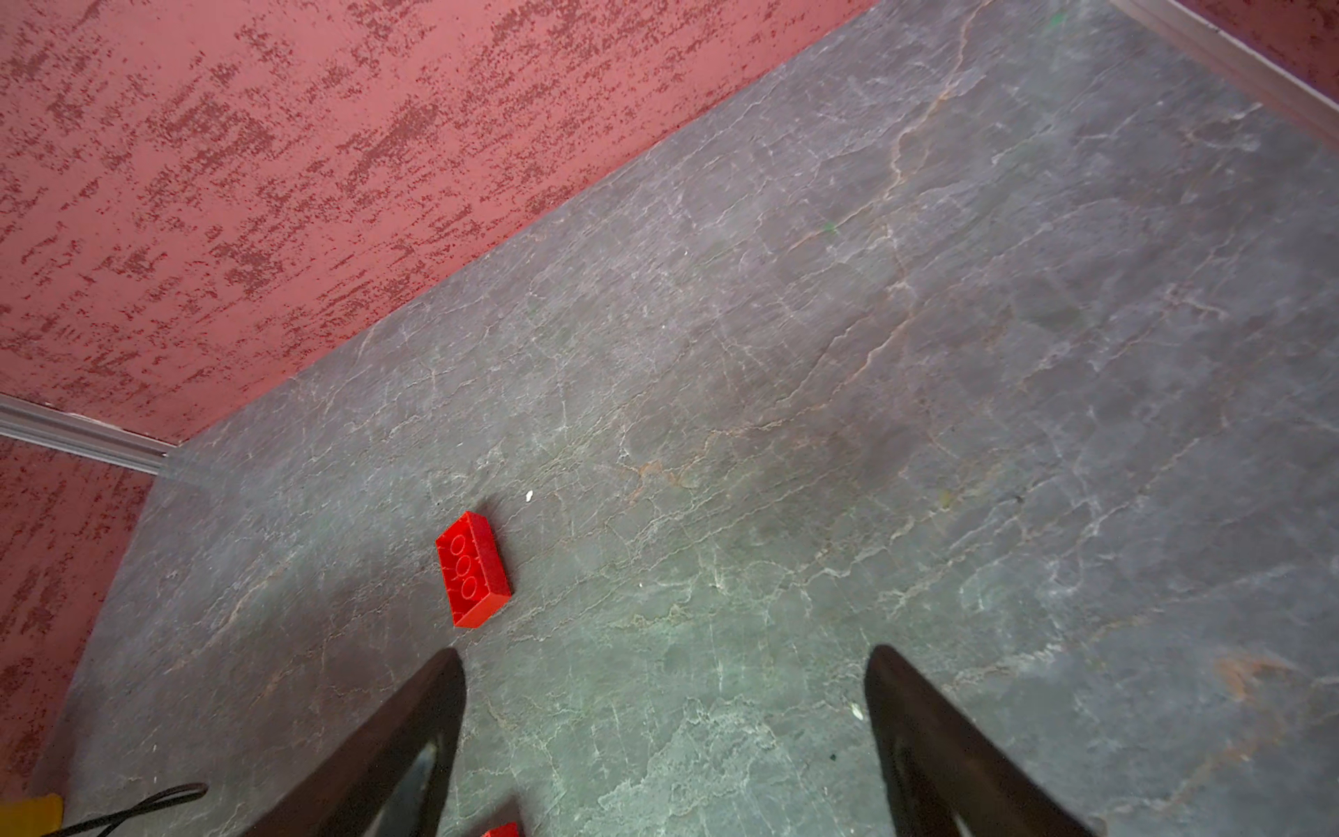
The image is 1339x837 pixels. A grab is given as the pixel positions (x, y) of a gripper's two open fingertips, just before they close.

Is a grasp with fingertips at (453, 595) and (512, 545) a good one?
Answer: Yes

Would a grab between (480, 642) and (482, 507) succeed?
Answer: Yes

